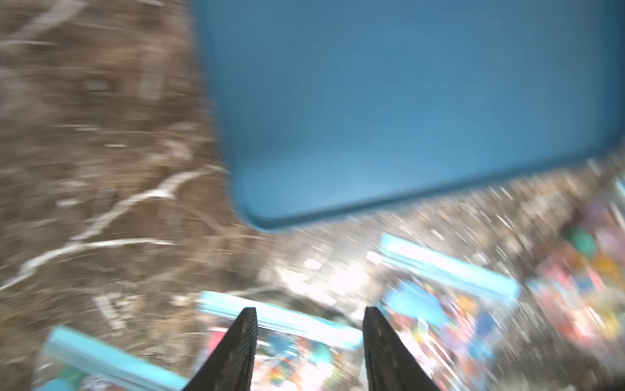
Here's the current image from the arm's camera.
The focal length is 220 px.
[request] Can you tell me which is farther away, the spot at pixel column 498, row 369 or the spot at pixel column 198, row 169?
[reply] spot at pixel column 498, row 369
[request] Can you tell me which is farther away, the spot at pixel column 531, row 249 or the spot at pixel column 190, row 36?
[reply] spot at pixel column 531, row 249
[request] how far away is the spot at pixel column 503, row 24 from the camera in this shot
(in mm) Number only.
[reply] 190
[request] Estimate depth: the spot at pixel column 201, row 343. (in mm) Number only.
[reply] 224
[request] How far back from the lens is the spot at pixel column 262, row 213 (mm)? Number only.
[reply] 205
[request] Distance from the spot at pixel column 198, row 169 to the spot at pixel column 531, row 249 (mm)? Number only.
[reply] 343
